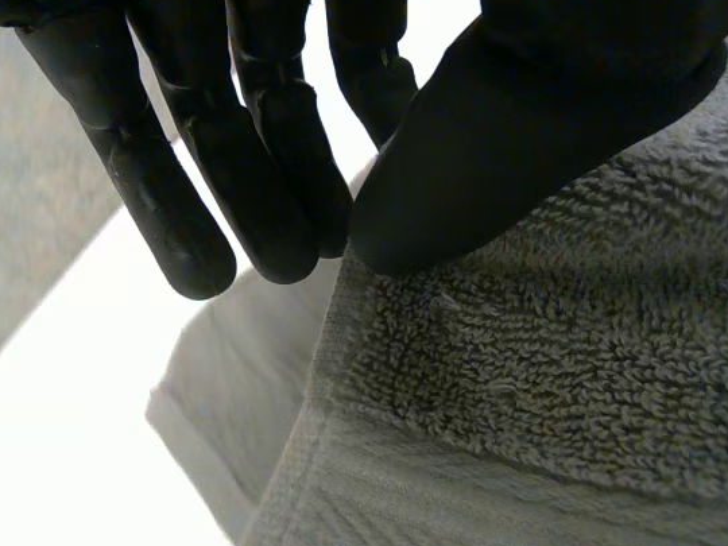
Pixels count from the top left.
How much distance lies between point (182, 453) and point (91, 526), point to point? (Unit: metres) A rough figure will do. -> Roughly 0.07 meters in a straight line.
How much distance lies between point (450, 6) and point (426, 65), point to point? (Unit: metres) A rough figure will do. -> Roughly 0.05 meters in a straight line.
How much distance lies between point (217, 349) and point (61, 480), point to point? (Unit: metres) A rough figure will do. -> Roughly 0.13 meters in a straight line.
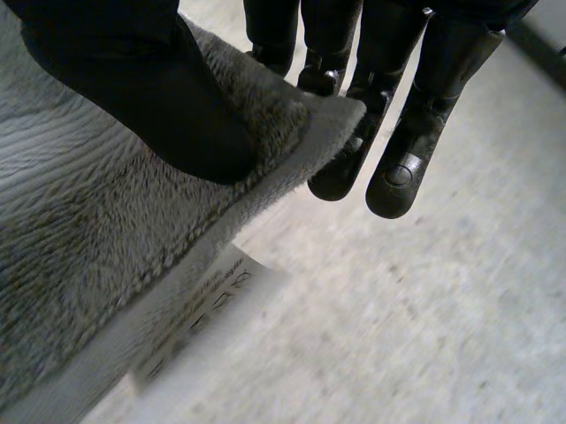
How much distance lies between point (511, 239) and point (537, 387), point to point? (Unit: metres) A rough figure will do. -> Roughly 0.26 meters in a straight line.
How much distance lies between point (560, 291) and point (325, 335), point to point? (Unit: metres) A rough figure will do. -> Roughly 0.48 meters in a straight line.
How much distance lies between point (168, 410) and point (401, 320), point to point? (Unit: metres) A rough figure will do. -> Roughly 0.37 meters in a straight line.
